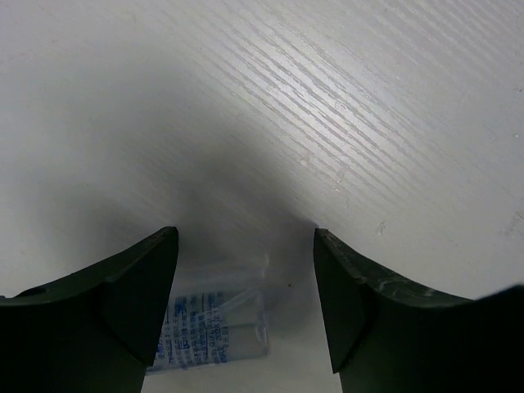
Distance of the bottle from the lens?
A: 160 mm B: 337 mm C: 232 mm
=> A
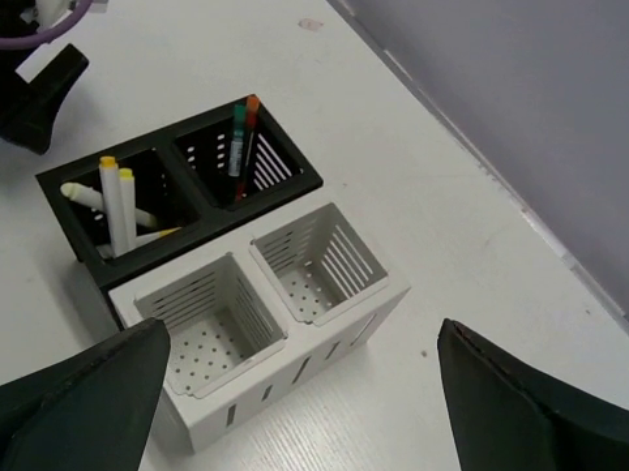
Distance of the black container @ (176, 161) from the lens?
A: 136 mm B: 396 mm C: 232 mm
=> B
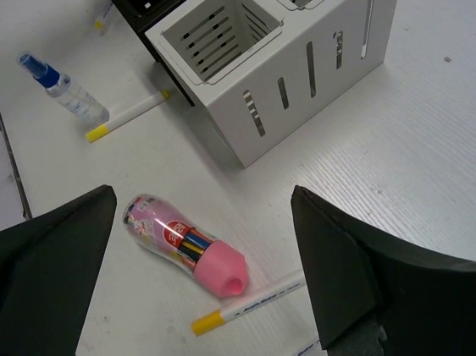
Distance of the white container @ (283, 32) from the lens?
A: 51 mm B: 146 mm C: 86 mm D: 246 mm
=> D
